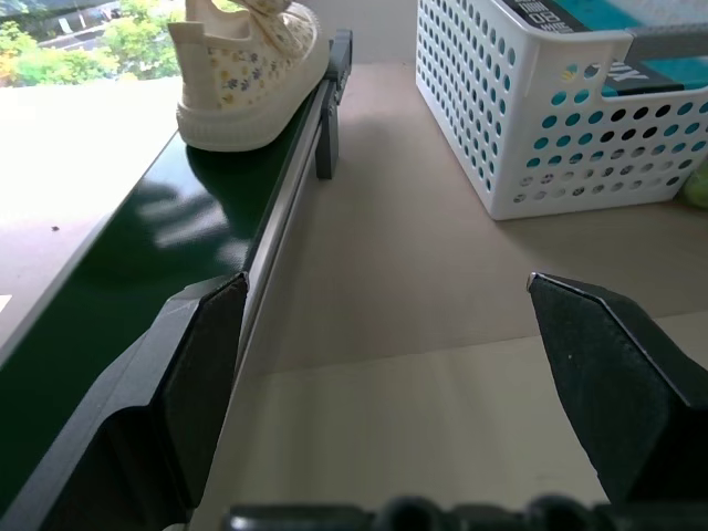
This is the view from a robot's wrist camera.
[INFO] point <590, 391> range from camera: 7.8cm.
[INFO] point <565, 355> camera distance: 8.8cm.
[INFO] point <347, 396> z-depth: 21.1cm.
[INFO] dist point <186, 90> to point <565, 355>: 22.9cm.
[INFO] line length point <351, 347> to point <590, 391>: 16.1cm.
